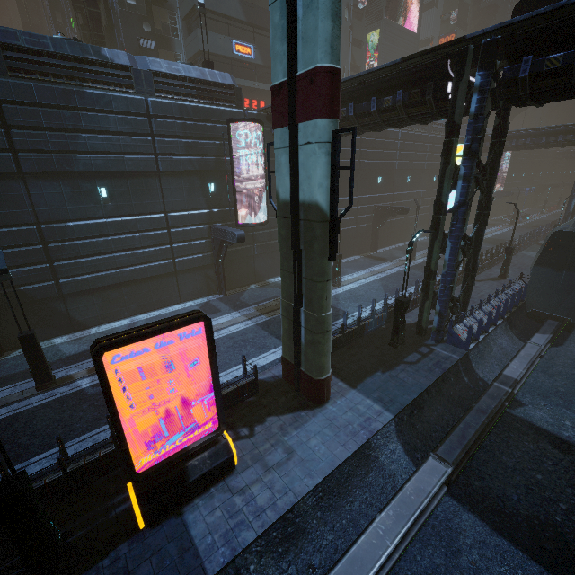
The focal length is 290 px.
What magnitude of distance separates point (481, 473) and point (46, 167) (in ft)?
69.9

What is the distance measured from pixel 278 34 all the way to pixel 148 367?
13.0 m

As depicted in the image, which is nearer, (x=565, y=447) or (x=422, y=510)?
(x=422, y=510)

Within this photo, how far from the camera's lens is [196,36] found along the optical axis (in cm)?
2442

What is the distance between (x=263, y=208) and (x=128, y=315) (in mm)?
11668

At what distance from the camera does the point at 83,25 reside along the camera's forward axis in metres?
25.1

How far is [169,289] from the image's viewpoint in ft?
61.7

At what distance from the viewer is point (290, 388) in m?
11.4

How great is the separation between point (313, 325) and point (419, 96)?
1069 centimetres

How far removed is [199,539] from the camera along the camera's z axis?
6.66 metres

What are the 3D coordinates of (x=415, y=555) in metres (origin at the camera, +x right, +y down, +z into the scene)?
(3.19, 6.68, 7.16)

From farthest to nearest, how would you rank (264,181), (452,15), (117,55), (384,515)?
(452,15) → (264,181) → (117,55) → (384,515)

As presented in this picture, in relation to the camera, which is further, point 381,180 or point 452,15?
point 452,15

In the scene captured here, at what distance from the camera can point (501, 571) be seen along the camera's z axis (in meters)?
6.82

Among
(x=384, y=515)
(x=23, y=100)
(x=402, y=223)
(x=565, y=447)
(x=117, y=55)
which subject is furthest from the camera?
(x=402, y=223)

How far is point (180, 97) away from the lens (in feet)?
54.1

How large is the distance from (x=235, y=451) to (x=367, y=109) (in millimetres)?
15463

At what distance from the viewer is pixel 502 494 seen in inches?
333

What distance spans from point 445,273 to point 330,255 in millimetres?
7371

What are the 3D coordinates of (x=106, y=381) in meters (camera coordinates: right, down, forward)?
(-3.54, 1.84, 5.63)

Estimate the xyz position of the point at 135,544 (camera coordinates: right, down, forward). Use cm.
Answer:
(-350, 590, 661)

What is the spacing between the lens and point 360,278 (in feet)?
76.0
